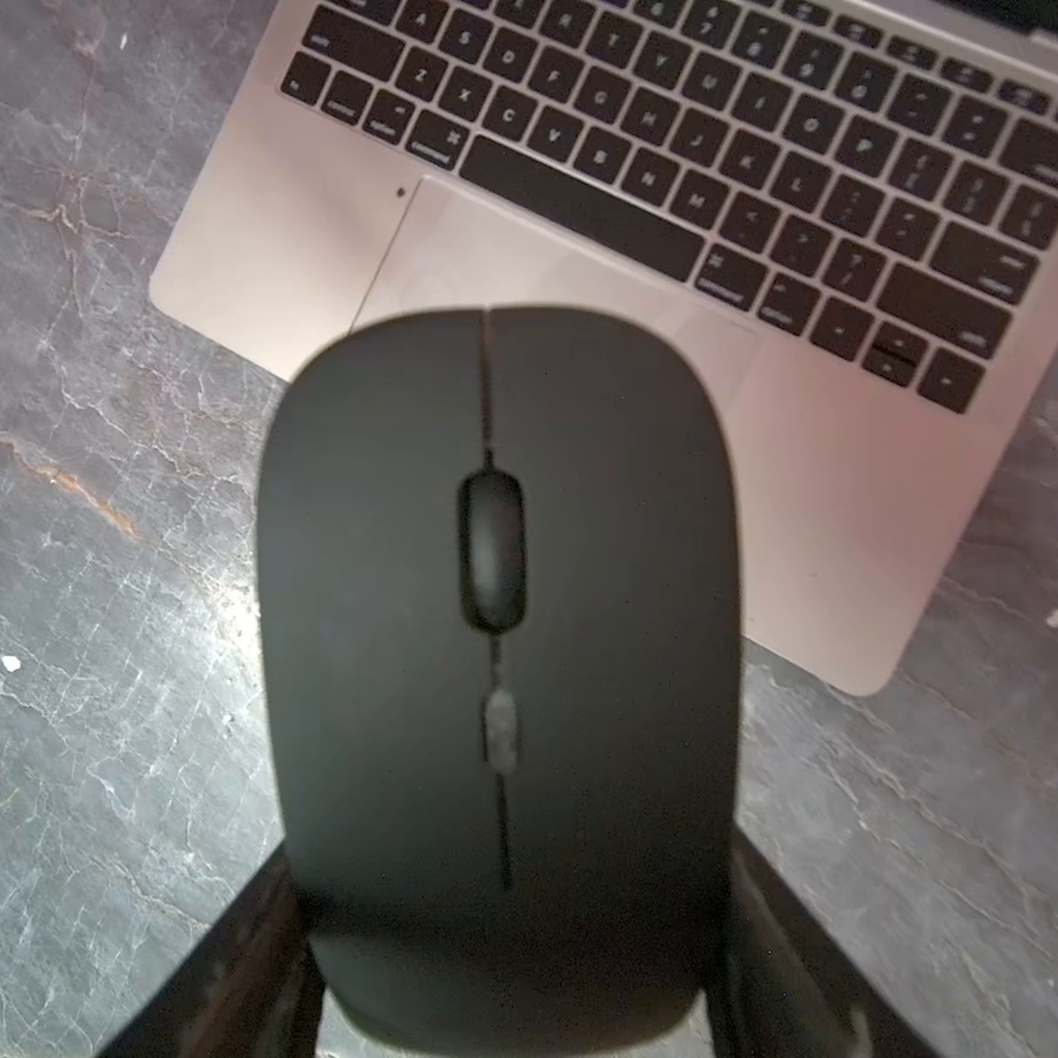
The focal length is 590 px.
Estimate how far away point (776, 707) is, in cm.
20.9
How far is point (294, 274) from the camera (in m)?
0.233
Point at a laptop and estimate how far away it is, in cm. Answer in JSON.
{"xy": [838, 189], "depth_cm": 20.3}
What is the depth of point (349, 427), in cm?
6.6
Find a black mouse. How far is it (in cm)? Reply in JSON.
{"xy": [561, 799], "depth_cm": 6.7}
